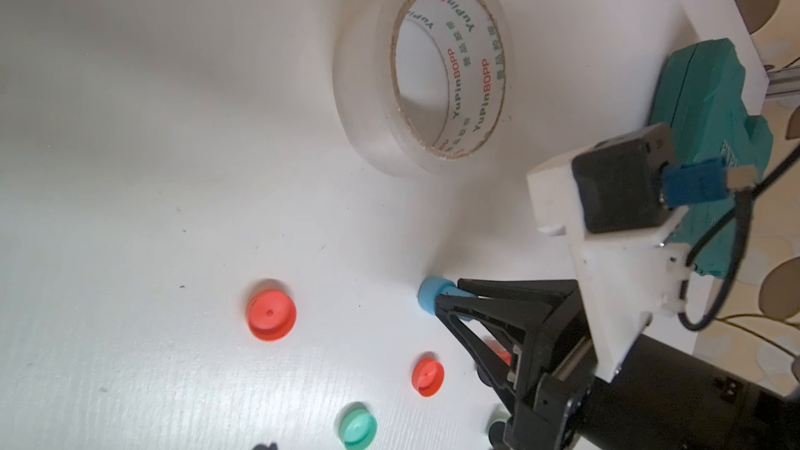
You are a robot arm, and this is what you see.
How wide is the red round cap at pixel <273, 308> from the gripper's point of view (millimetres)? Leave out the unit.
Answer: 26
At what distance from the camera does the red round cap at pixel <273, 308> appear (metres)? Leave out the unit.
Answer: 0.198
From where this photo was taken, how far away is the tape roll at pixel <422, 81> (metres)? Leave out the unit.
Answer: 0.227
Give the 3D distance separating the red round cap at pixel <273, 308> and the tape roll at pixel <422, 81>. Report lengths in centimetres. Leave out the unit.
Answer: 16.1
